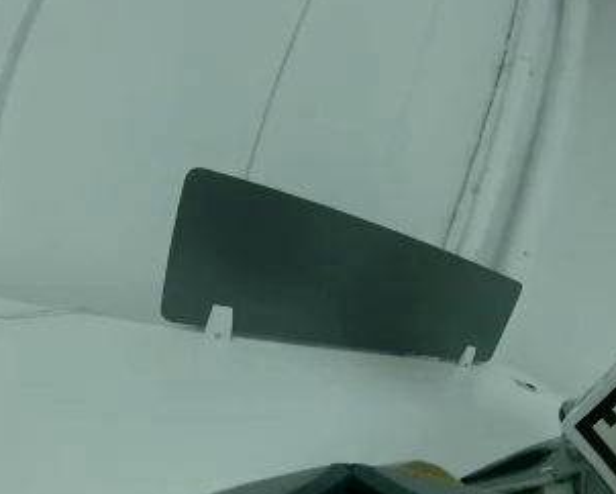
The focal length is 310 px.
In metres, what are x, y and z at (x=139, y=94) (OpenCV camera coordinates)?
(-0.286, -0.266, 0.494)

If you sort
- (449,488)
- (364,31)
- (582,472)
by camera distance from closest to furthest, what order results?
(449,488)
(582,472)
(364,31)

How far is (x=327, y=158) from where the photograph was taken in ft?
2.043

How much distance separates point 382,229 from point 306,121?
0.257m

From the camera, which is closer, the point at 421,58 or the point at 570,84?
the point at 421,58

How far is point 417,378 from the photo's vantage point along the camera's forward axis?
1.756 feet

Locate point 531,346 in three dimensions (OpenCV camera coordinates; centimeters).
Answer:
(67.9, 27.8, 75.6)

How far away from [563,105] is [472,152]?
38.6cm

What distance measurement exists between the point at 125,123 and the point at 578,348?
1.173 metres

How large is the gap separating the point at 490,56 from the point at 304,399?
3.105ft

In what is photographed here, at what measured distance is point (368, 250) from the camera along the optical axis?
1.772 feet

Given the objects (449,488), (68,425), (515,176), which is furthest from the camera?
(515,176)

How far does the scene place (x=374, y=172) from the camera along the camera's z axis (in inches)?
26.02

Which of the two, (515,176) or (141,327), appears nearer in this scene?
(141,327)

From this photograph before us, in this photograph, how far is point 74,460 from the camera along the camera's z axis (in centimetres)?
18.6

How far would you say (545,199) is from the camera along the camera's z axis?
2.450 feet

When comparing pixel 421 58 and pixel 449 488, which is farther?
pixel 421 58

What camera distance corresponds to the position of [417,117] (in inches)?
26.51

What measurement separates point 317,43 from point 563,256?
2.807 feet

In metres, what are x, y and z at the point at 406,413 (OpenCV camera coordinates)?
(0.146, 0.246, 0.398)

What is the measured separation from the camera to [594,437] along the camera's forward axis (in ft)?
0.375

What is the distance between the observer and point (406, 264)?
0.571m

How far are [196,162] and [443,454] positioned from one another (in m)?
0.601
